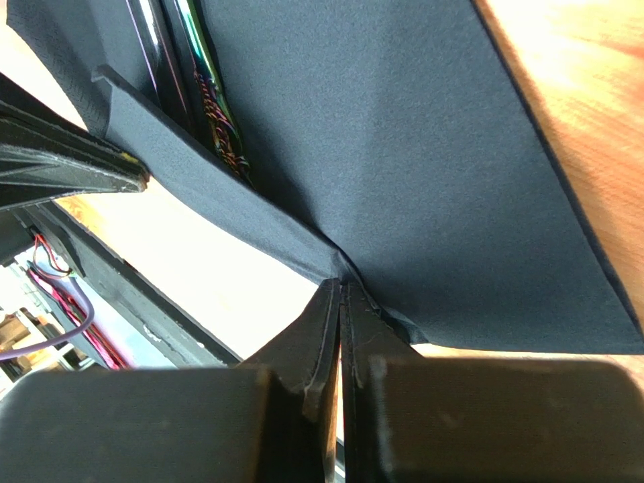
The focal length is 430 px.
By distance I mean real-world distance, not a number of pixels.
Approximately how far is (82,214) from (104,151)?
20.2 cm

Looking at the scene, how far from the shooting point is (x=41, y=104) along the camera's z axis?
179mm

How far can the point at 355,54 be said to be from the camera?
9.2 centimetres

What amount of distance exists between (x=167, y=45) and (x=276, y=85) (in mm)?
45

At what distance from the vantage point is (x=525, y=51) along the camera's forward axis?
0.235 ft

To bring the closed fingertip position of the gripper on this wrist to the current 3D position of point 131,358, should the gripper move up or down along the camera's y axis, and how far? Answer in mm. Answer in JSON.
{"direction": "down", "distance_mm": 167}

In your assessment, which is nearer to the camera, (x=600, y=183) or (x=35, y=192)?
(x=600, y=183)

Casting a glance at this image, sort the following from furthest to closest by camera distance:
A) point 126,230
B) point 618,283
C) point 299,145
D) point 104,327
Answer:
point 104,327 > point 126,230 > point 299,145 > point 618,283

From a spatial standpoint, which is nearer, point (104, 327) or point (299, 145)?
point (299, 145)

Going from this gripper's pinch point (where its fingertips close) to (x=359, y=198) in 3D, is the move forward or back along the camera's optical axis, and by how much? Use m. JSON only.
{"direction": "back", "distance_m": 0.030}

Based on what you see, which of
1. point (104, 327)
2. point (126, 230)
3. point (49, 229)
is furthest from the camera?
point (104, 327)

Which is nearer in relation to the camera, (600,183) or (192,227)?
(600,183)

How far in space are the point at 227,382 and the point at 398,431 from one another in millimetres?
13

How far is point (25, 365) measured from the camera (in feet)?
12.77

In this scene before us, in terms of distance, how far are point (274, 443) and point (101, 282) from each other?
1.594 feet

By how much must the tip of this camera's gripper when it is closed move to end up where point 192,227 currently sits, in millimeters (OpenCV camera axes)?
(-71, -24, 71)

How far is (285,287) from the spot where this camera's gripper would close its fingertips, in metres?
0.05

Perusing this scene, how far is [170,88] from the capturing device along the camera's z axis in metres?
0.15

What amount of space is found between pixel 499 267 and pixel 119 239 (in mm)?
303

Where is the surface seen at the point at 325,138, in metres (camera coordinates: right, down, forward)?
(0.001, -0.027, 0.114)

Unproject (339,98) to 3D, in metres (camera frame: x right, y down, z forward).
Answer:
(0.004, -0.034, 0.103)

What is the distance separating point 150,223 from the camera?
26.0 centimetres

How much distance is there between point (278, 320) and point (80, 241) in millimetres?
302

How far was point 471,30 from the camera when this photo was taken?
0.07m

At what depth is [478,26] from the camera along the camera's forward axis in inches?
2.86

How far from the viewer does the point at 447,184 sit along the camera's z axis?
9.7 centimetres

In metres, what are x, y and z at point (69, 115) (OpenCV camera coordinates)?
(-0.139, -0.070, 0.243)
